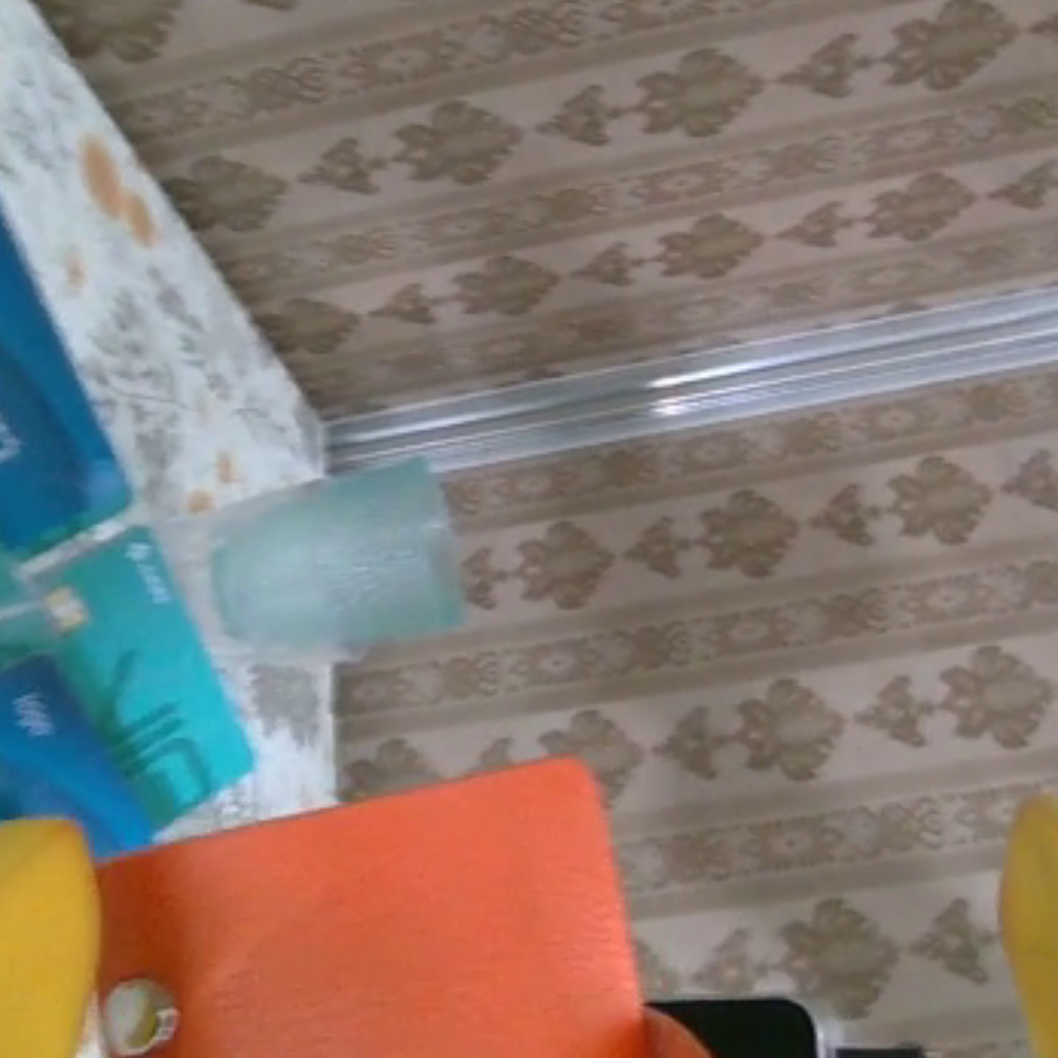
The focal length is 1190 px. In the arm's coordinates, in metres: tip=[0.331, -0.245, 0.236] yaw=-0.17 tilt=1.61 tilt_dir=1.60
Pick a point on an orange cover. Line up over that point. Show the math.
Orange cover: pixel (397, 977)
Going straight down, the gripper lands: left of the picture
Error right in the picture ≈ 0.027 m
Error up in the picture ≈ 0.026 m
Picture right, in the arm's axes = (cos(yaw), sin(yaw)) = (cos(-0.17), sin(-0.17)) = (0.986, -0.169)
Picture up, in the arm's axes = (-sin(yaw), cos(yaw)) = (0.169, 0.986)
Move = error right × picture right + error up × picture up = 0.027 × (0.986, -0.169) + 0.026 × (0.169, 0.986) = (0.031, 0.021) m
Goal = tip + move = (0.331, -0.245) + (0.031, 0.021) = (0.362, -0.224) m
Length of the move = √(0.031² + 0.021²) = 0.037 m
Already lined up (within 0.02 m)? 0.037 ≥ 0.02, so no
